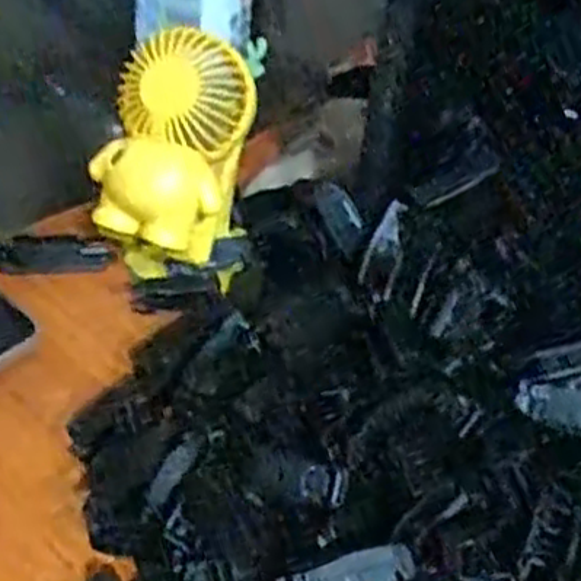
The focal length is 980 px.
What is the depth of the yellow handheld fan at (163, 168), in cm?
50.3
